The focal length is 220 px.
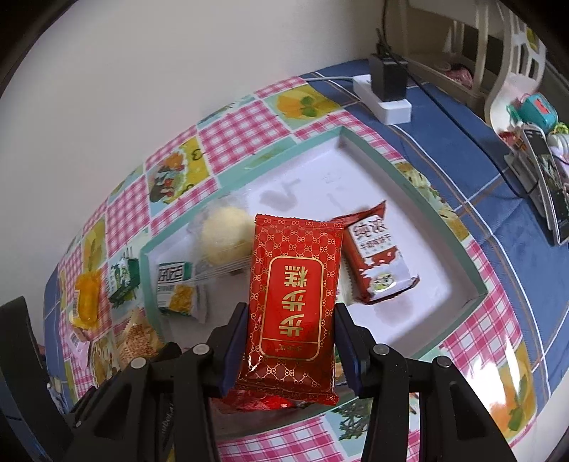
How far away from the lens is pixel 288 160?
22.8 cm

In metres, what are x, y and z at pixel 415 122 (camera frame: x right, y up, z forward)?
(0.177, 0.178, 0.228)

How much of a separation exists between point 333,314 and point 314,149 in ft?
0.62

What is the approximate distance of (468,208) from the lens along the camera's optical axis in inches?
6.79

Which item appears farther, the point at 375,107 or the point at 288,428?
the point at 375,107

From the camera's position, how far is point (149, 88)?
23.7 cm

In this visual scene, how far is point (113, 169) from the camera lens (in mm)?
314

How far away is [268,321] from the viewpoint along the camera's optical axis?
0.11 meters

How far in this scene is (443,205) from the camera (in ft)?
0.59

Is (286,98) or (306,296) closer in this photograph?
(306,296)

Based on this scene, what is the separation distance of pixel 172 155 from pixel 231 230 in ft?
0.80

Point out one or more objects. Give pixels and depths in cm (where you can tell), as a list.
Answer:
- clear-wrapped pale bun (222, 235)
- stand (544, 178)
- red gold-patterned packet (293, 299): 11.5 cm
- black plug (388, 89): 19.9 cm
- dark red packet (377, 263): 15.4 cm
- white-green packet (174, 288): 19.1 cm

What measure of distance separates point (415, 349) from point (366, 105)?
324 mm

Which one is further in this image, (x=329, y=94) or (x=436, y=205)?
(x=329, y=94)

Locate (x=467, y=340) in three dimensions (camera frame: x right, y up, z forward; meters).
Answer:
(0.157, -0.079, 0.132)

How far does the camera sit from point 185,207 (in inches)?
10.61

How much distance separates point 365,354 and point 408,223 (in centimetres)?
15.3

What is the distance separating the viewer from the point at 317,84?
309 millimetres
